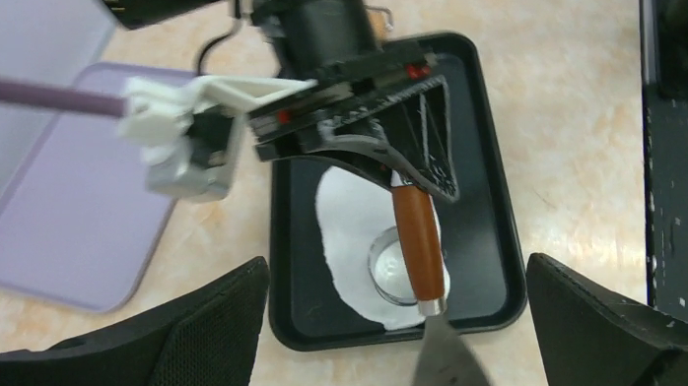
- Which one is more in the foreground, the black tray near (315, 325) or the brown wooden handle near (412, 200)?
A. the black tray B. the brown wooden handle
- B
- How much distance lies between the black tray near (315, 325) and the brown wooden handle near (412, 200), point to point?
A. 20.6 centimeters B. 43.4 centimeters
- A
- width of the brown wooden handle near (412, 200)?
A. 2.5 centimeters B. 1.2 centimeters C. 0.6 centimeters D. 0.3 centimeters
- A
